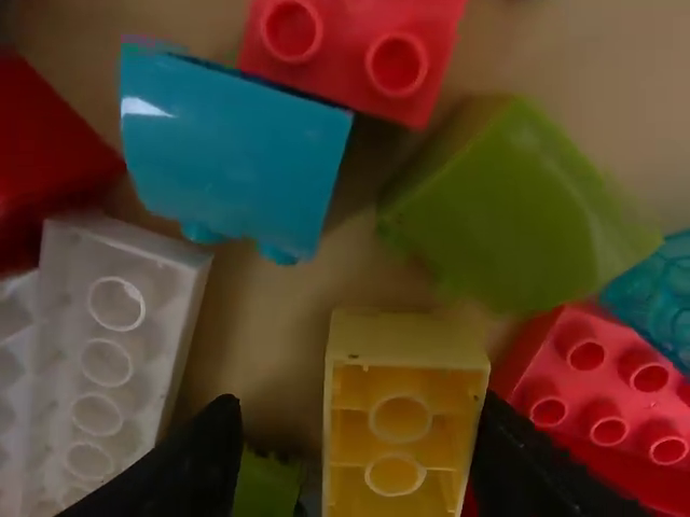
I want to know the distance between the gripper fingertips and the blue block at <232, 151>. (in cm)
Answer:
6.4 centimetres
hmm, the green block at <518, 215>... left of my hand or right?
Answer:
Right
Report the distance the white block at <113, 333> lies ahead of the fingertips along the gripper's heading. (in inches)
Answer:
0.3 inches
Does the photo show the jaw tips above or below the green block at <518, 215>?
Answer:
Below
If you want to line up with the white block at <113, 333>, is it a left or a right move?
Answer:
Left
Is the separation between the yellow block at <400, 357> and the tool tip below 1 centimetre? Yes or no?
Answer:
No
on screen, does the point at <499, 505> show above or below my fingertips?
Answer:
Below
